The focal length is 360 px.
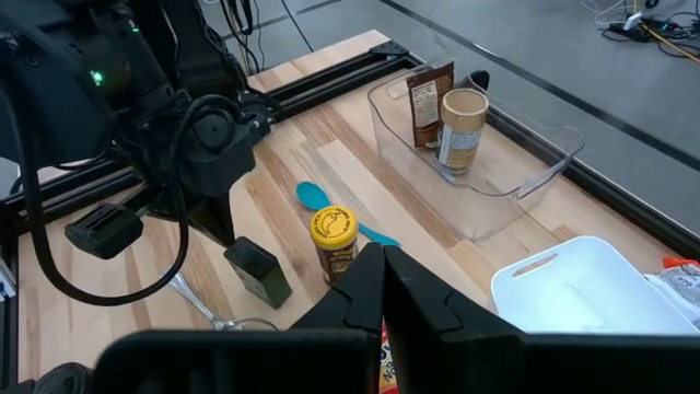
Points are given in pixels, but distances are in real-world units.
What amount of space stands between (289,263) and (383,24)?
2813 millimetres

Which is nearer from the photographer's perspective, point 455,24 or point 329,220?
point 329,220

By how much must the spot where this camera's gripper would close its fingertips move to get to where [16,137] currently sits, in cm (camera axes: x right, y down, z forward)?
(-17.7, -4.9, 6.7)

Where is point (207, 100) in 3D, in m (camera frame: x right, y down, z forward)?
(-0.101, -0.070, 0.250)

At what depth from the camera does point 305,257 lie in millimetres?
467

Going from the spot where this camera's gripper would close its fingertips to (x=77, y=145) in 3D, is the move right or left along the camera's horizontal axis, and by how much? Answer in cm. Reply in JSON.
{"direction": "left", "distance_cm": 15.7}

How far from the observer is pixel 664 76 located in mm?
2149

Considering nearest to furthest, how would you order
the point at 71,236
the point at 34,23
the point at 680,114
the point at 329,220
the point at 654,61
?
the point at 34,23 < the point at 71,236 < the point at 329,220 < the point at 680,114 < the point at 654,61

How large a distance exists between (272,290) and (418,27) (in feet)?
9.280

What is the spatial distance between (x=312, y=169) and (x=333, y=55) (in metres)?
0.335

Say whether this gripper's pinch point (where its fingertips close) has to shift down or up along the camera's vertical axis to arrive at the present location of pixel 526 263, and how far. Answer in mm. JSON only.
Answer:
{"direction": "down", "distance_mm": 47}

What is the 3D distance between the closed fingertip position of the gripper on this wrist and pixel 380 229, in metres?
0.380

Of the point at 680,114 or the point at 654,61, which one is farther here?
the point at 654,61

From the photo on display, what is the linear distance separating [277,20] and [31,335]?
10.157 feet

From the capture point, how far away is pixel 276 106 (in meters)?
0.642

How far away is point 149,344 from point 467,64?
2.667 meters

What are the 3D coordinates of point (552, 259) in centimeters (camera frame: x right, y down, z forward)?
(21.4, 6.4, 37.4)

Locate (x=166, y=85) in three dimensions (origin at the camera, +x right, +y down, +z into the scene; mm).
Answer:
(-136, -84, 261)

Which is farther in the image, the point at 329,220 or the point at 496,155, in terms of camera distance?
the point at 496,155

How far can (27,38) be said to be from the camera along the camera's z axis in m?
0.162

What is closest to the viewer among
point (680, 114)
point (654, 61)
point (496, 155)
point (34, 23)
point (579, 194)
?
point (34, 23)

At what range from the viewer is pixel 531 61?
236.6cm

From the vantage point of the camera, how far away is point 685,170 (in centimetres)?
167.5

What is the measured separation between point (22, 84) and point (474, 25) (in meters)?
3.065

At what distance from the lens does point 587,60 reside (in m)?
2.323

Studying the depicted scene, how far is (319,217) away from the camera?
0.371m

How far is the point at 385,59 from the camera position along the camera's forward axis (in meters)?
0.732
